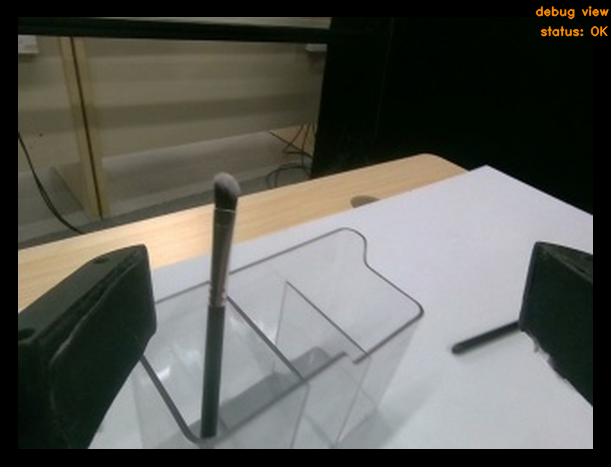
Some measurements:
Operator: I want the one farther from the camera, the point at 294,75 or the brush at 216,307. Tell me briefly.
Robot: The point at 294,75 is the farther one.
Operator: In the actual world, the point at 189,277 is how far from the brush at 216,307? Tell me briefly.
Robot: Roughly 15.7 centimeters.
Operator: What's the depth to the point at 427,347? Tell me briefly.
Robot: 28.9 centimeters, roughly.
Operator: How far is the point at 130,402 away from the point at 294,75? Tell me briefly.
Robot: Just about 166.6 centimeters.
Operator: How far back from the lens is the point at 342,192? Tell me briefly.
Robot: 51.2 centimeters, roughly.
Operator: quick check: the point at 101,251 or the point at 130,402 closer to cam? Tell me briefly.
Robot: The point at 130,402 is nearer.
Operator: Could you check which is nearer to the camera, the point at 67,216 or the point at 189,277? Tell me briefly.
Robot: The point at 189,277, I think.
